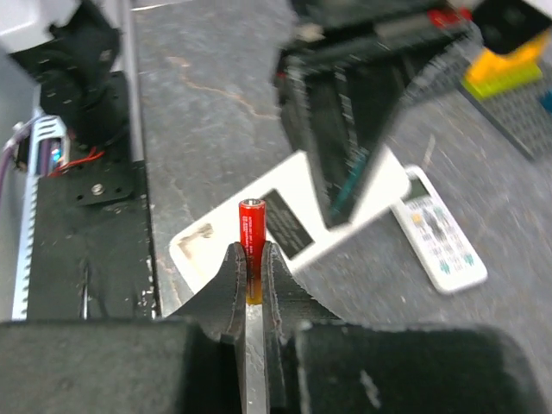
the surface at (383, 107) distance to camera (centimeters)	19.9
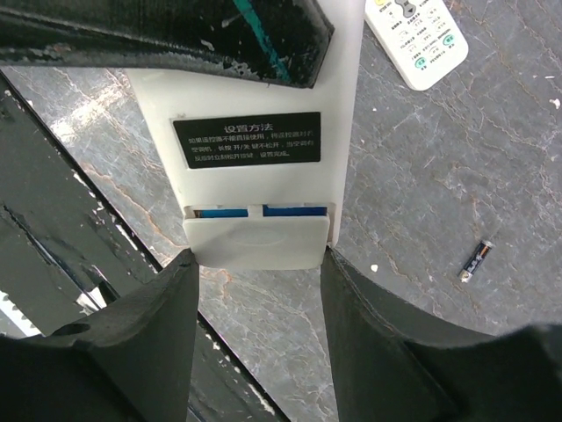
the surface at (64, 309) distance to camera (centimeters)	31.3
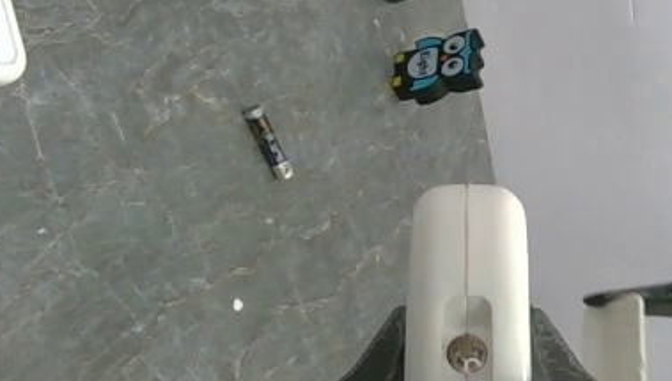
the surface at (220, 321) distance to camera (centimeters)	37.1
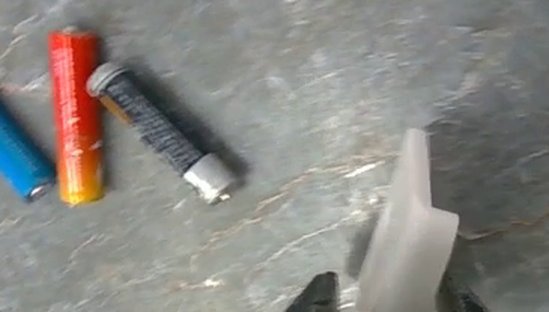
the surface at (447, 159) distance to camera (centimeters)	14.3
